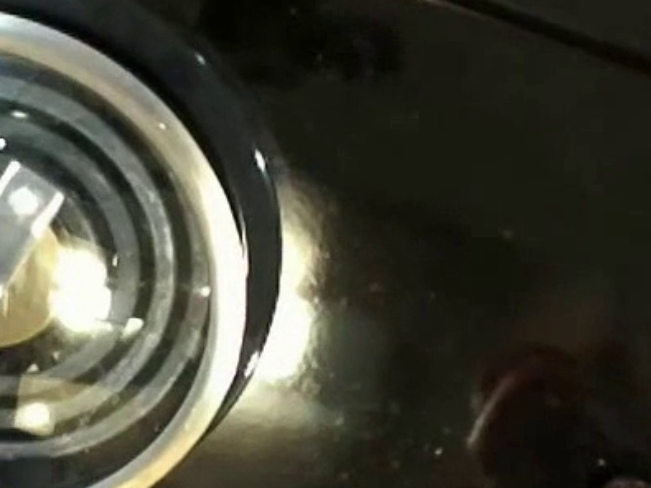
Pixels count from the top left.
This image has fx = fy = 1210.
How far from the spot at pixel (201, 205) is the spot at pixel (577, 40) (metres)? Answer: 0.123 m
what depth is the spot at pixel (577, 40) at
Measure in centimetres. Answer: 38.6 cm
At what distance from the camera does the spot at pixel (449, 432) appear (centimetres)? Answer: 42.0 cm
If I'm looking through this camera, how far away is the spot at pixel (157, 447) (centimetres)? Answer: 39.5 cm
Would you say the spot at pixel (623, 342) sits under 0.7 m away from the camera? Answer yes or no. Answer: yes
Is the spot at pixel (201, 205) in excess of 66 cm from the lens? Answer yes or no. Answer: no
